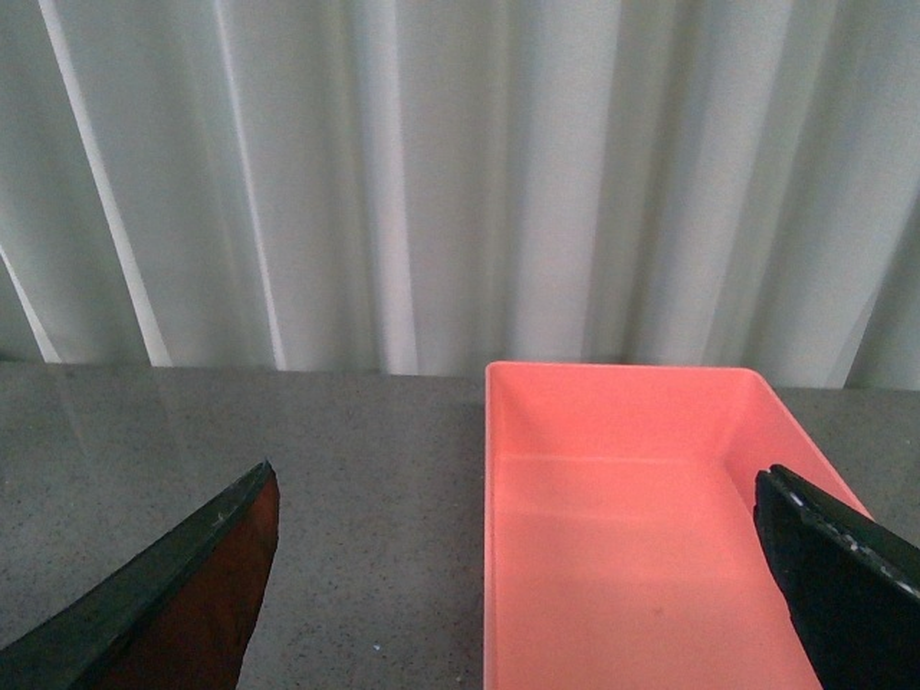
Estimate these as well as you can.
Image-frame vertical shift to point the fingers at the bin @ 633,546 = down
the bin @ 633,546 forward distance from tips along the tool axis (cm) = 24.6
the bin @ 633,546 lateral side vs the fingertips = right
